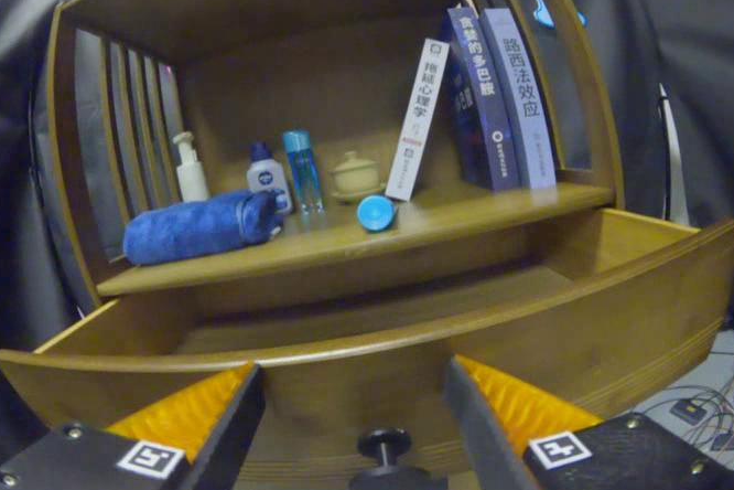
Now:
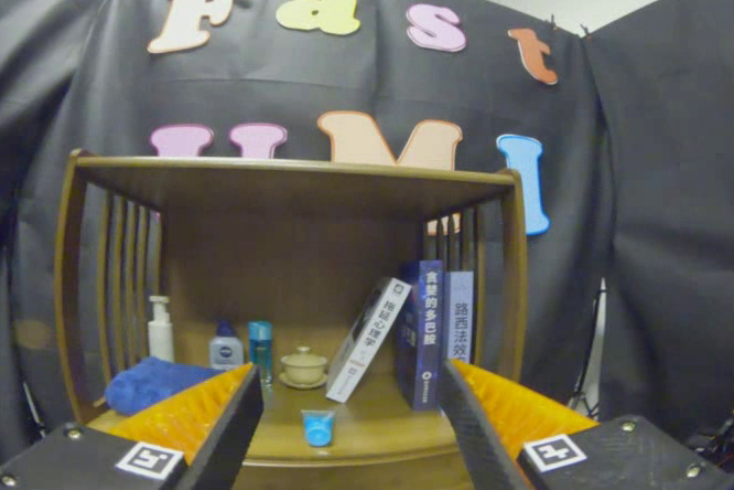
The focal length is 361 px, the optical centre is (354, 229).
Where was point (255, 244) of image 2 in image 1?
[275, 68]
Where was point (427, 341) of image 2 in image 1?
[485, 92]
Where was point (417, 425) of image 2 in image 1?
[499, 201]
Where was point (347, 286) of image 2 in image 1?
[385, 84]
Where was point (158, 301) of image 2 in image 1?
[181, 140]
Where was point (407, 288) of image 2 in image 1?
[445, 47]
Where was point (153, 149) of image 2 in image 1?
hidden
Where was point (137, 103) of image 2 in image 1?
out of view
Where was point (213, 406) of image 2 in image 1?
on the gripper
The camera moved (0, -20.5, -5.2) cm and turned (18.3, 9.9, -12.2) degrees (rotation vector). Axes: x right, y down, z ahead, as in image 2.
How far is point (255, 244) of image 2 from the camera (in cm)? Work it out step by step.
Same point in image 1: (275, 68)
Lens distortion: too large to triangulate
Depth ≈ 68.2 cm
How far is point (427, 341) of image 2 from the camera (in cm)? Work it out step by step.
Same point in image 1: (485, 92)
Lens distortion: too large to triangulate
Depth ≈ 48.7 cm
